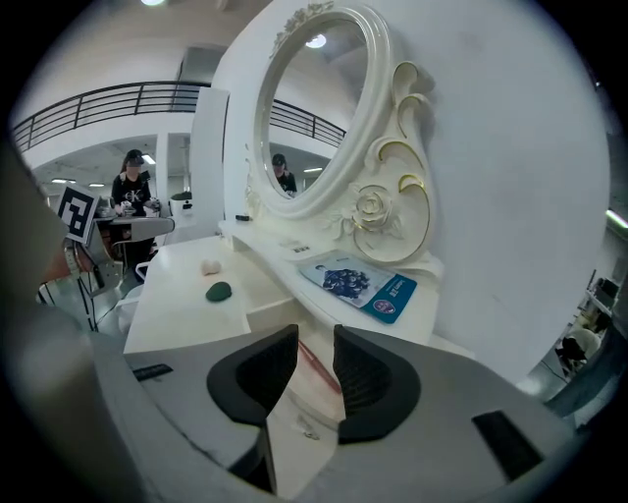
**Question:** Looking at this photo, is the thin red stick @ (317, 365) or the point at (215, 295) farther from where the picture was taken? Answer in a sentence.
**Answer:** Given the thin red stick @ (317, 365) and the point at (215, 295), the farther one from the lens is the point at (215, 295).

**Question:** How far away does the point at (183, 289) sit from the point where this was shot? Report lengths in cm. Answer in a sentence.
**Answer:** The z-distance from the camera to the point at (183, 289) is 27.6 cm.

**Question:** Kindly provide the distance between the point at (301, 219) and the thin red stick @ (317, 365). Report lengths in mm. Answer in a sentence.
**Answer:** The distance separating the point at (301, 219) and the thin red stick @ (317, 365) is roughly 287 mm.

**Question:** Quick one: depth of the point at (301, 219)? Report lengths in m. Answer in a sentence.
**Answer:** The point at (301, 219) appears at a camera distance of 0.341 m.

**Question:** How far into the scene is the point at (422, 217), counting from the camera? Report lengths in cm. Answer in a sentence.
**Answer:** The depth of the point at (422, 217) is 16.0 cm.

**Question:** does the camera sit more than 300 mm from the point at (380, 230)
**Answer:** no

